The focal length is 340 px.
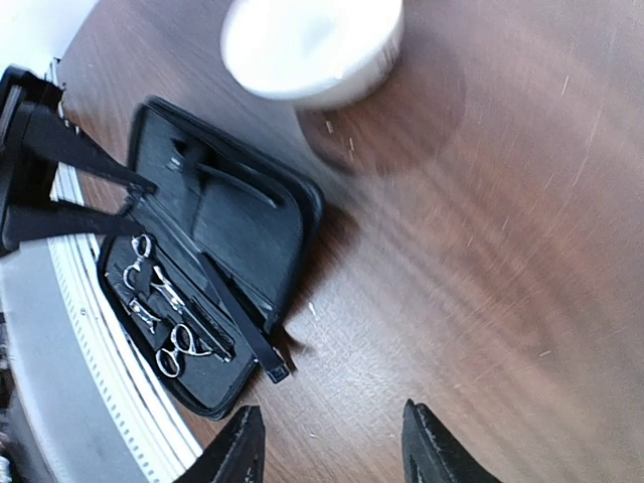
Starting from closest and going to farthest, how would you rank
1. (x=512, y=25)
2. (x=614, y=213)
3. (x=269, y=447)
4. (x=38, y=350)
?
(x=614, y=213) → (x=512, y=25) → (x=269, y=447) → (x=38, y=350)

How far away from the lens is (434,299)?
19.3 cm

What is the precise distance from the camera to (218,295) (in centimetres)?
24.4

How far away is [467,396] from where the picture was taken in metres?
0.18

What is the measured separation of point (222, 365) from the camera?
24.5 centimetres

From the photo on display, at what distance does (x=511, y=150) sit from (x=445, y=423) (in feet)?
0.56

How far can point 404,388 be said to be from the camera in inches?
7.70

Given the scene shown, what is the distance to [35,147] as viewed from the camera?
4.51 inches

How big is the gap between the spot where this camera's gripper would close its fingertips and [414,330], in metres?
0.12

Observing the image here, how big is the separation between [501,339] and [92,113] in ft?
1.77

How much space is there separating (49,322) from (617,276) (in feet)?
2.17

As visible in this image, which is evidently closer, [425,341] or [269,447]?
[425,341]

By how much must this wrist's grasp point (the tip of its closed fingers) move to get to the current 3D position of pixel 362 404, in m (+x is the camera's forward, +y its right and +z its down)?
(0.113, 0.022, 0.053)

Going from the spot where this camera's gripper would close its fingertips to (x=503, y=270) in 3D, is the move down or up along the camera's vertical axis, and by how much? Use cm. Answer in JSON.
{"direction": "up", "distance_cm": 3.7}

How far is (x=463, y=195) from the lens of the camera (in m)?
0.19

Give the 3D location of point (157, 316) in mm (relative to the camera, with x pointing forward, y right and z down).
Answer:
(277, -153, 69)

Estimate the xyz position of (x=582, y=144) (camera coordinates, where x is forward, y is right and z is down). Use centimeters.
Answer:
(16.0, 15.3, -5.7)

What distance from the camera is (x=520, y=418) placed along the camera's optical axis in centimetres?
16.4

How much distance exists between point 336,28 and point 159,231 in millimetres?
224

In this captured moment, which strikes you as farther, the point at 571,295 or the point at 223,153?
the point at 223,153

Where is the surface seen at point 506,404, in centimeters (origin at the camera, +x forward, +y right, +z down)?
(16.9, 10.8, 9.9)

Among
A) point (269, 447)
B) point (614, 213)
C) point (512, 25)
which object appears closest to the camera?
point (614, 213)

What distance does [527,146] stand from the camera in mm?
175

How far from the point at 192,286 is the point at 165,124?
0.14 m

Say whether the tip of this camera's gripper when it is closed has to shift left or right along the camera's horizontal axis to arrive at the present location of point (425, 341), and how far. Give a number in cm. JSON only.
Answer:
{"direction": "right", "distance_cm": 5.7}

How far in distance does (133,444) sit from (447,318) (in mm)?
368

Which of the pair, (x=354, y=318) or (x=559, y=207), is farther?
(x=354, y=318)
